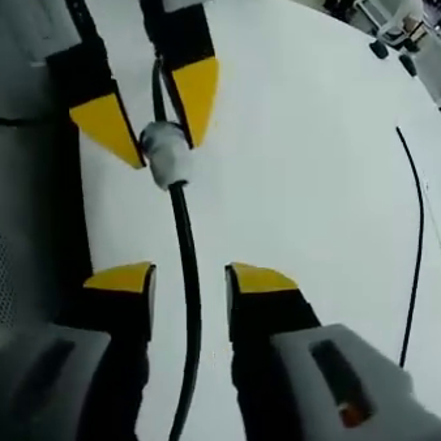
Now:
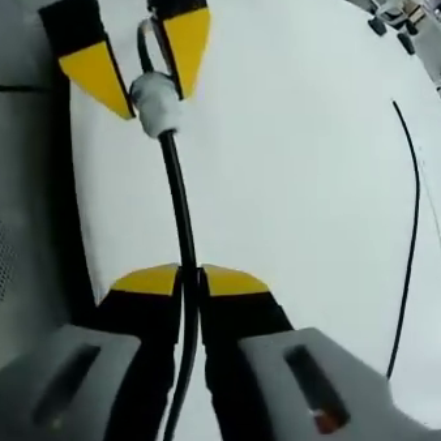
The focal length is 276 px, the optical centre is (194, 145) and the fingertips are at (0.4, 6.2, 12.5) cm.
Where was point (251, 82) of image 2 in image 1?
[256, 116]
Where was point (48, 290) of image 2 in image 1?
[53, 311]
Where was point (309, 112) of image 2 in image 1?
[313, 143]
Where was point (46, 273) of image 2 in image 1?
[51, 295]
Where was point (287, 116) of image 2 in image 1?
[291, 148]
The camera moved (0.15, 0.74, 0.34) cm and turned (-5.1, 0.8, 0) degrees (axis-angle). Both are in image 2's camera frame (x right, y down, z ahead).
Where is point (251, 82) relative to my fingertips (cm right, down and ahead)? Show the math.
Same point in image 1: (256, 116)
Lens distortion: small
Corrected for the turn = (256, 116) rotated by (5.1, -0.8, 0) degrees = (253, 91)
Disparity in y = 91 - 82 = 9 px, too small to triangulate
Depth by eye: about 30.2 cm
Right of the camera: about 6.4 cm
Down from the camera: about -7.1 cm
Offset = (right, down, depth) - fingertips = (6.4, -7.1, 30.2) - (0.4, 6.2, 12.5) = (6.0, -13.3, 17.7) cm
If I closed now, would that point be between the fingertips? no
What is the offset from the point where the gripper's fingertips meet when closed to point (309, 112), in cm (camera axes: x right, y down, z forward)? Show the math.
Same point in image 1: (313, 143)
Lens distortion: small
Corrected for the turn = (313, 143) rotated by (5.1, -0.8, 0) degrees = (309, 118)
Disparity in y = 118 - 112 = 6 px, too small to triangulate
Depth by eye: about 32.0 cm
Right of the camera: about 14.3 cm
Down from the camera: about -4.1 cm
Offset = (right, down, depth) - fingertips = (14.3, -4.1, 32.0) - (0.4, 6.2, 12.5) = (13.9, -10.3, 19.5) cm
If I closed now, would that point be between the fingertips? no
